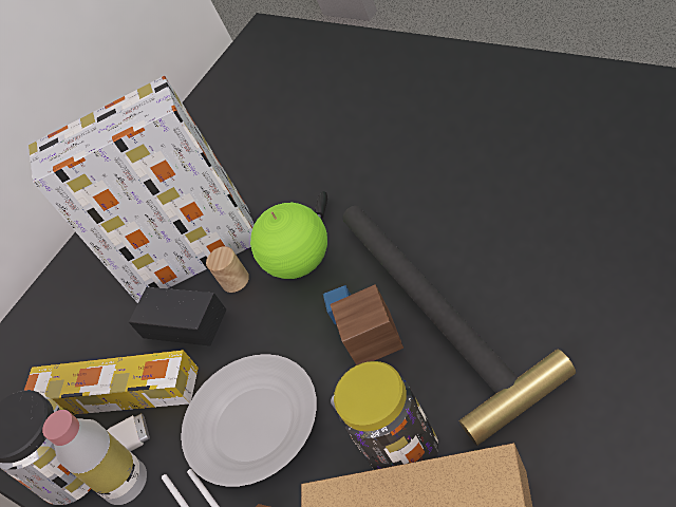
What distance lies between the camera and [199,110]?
1.27 m

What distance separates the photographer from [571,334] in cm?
86.5

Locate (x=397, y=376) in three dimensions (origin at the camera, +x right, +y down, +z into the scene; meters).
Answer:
(0.049, 0.101, 0.763)

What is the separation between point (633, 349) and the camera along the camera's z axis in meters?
0.83

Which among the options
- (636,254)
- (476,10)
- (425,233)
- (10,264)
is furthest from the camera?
(476,10)

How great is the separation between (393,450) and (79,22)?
2.560 feet

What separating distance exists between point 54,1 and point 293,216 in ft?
1.62

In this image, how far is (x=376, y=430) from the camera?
29.82 inches

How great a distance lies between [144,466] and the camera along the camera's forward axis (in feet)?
3.06

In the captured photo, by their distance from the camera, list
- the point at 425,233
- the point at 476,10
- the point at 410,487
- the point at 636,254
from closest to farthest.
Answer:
the point at 410,487
the point at 636,254
the point at 425,233
the point at 476,10

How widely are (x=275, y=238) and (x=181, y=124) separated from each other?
0.15 meters

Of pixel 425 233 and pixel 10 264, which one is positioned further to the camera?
pixel 10 264

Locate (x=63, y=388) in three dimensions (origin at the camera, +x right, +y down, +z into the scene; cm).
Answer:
(-29.2, 14.4, 98.9)

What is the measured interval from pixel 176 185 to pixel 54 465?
30.8 cm

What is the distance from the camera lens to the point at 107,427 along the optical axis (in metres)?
0.98

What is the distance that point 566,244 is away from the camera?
3.050 ft

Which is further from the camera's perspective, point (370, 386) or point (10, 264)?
point (10, 264)

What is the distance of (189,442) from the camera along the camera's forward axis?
91.7cm

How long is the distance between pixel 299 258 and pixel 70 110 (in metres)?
0.49

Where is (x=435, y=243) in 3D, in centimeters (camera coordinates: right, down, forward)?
(10.4, -1.1, 98.8)

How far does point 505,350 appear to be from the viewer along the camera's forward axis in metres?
0.88

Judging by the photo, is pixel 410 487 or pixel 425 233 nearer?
pixel 410 487

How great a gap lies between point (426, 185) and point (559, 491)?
0.39 m
